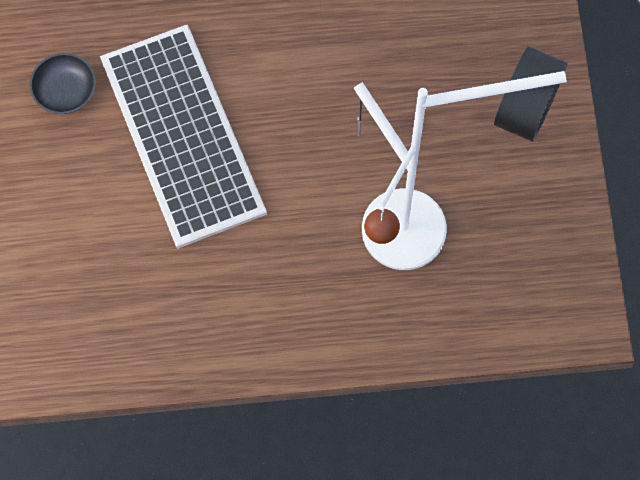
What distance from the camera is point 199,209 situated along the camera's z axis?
7.914 feet

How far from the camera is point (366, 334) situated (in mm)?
2370

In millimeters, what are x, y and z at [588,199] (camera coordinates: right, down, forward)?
(365, -55, 2432)

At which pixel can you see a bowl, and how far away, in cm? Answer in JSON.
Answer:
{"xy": [62, 83], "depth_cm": 248.2}

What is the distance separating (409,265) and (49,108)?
21.29 inches

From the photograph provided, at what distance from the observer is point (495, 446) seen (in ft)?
10.542

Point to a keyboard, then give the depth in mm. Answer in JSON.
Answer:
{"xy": [183, 136], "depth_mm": 2446}

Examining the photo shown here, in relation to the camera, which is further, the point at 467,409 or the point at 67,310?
the point at 467,409

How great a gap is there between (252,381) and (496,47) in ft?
1.924

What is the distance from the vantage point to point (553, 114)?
247.2 cm

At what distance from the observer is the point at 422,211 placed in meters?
2.411

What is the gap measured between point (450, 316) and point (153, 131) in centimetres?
47.7

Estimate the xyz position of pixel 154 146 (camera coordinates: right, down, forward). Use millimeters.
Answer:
(-225, -127, 2438)

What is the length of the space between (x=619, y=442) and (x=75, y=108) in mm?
1277

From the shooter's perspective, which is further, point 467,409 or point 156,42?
point 467,409

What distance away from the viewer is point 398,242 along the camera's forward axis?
239.7 centimetres

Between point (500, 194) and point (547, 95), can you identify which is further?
point (500, 194)

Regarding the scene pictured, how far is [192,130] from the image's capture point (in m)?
2.446

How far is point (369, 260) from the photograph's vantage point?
2404 mm
